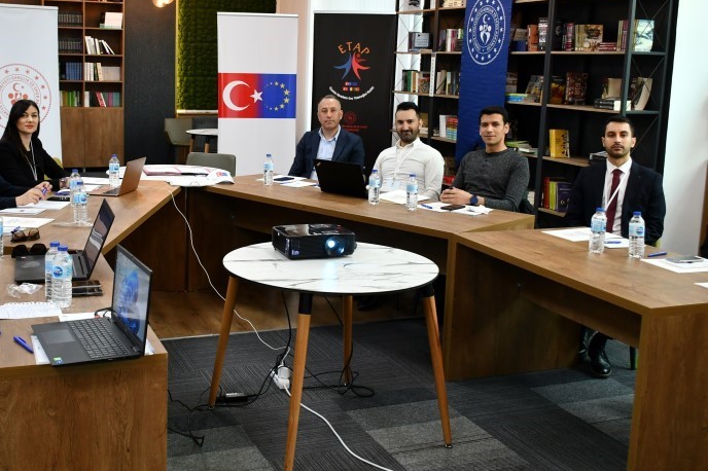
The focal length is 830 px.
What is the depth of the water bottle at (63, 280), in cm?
275.3
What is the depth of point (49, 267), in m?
2.77
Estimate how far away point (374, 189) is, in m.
4.85
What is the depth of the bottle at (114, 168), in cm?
533.8
